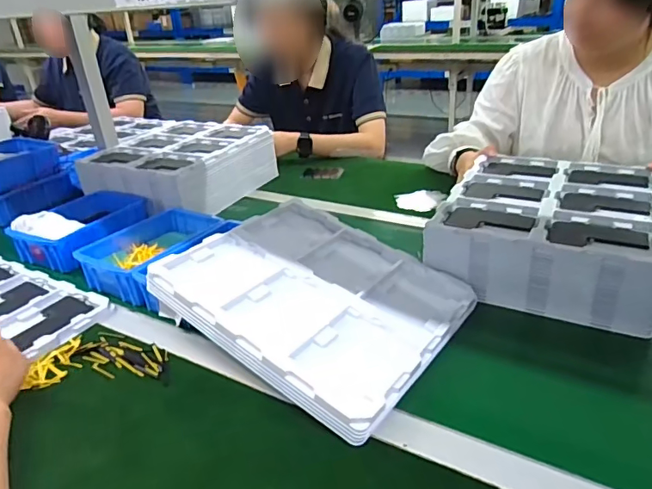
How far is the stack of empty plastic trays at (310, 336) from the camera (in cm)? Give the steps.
Edge pixels: (152, 263), (382, 422)
Real size ≈ 35.8 cm
Size in pixels = √((382 − 152)² + (422 − 263)²) = 280 px
Focal length ≈ 490 px
Depth = focal length × real size ÷ size in pixels = 490 × 35.8 ÷ 280 = 62.6 cm
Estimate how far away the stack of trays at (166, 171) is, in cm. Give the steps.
Edge pixels: (75, 161), (278, 171)
Real size ≈ 45.8 cm
Size in pixels = √((278 − 75)² + (171 − 161)²) = 203 px
Depth = focal length × real size ÷ size in pixels = 490 × 45.8 ÷ 203 = 110.6 cm
